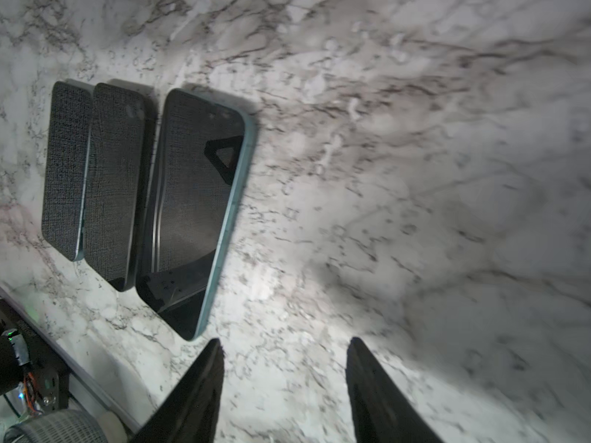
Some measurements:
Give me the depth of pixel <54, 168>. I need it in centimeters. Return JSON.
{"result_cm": 22.3}
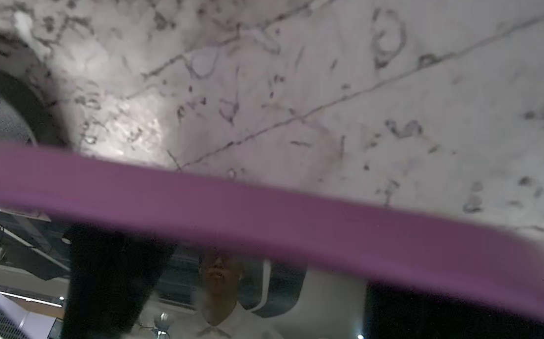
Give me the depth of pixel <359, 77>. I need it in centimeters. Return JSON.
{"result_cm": 7.3}
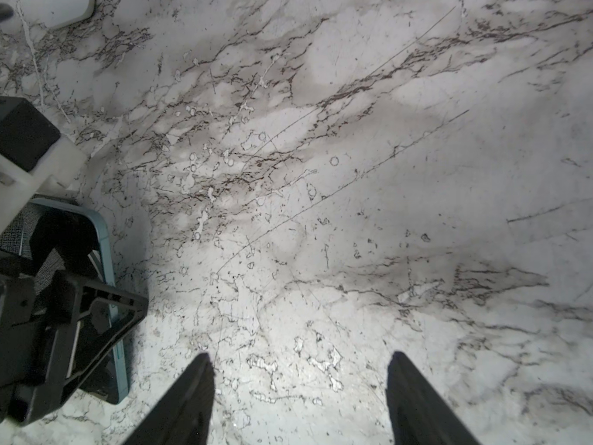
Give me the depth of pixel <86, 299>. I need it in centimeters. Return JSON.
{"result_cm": 17.3}
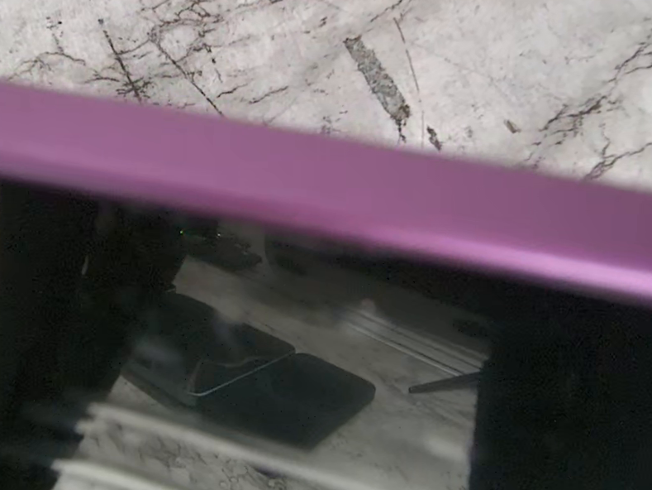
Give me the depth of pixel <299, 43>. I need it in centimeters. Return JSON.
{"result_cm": 23.1}
